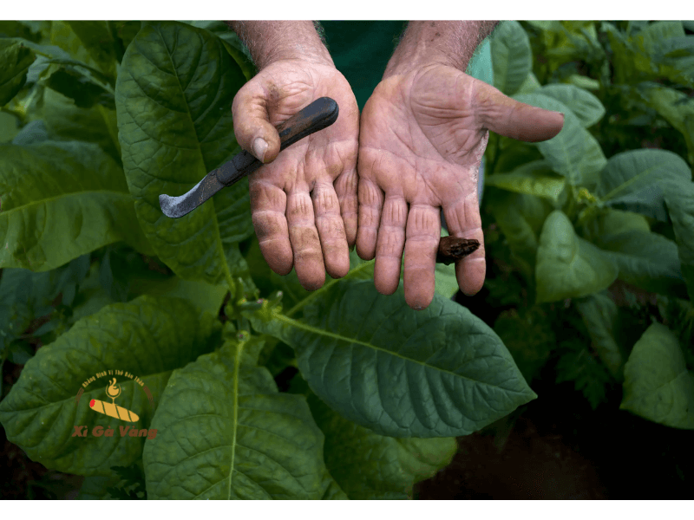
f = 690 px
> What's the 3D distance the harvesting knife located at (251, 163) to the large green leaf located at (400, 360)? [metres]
0.203 m
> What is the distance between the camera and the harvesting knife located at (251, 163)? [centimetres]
53.4 cm
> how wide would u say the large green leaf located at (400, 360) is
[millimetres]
123 mm
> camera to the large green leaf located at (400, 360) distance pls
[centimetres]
57.4 cm
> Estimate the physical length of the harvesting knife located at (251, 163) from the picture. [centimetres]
16.1 cm
